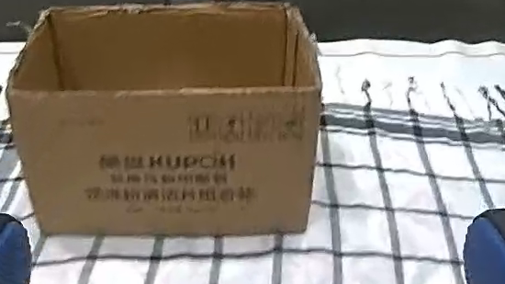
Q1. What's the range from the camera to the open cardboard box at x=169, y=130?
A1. I'd say 0.403 metres.

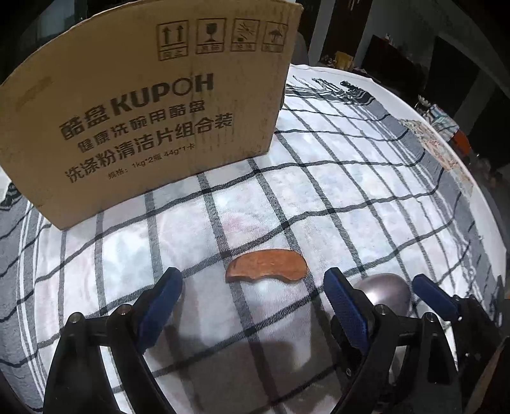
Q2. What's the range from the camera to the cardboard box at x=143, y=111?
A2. I'd say 0.094 metres.

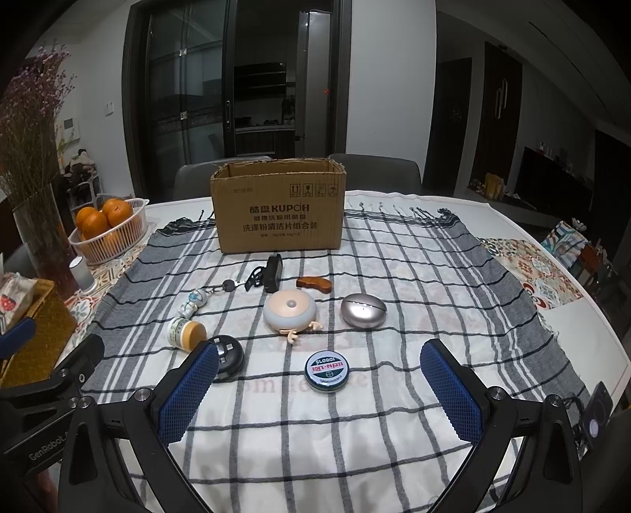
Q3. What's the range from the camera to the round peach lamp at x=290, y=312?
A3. I'd say 0.299 metres.

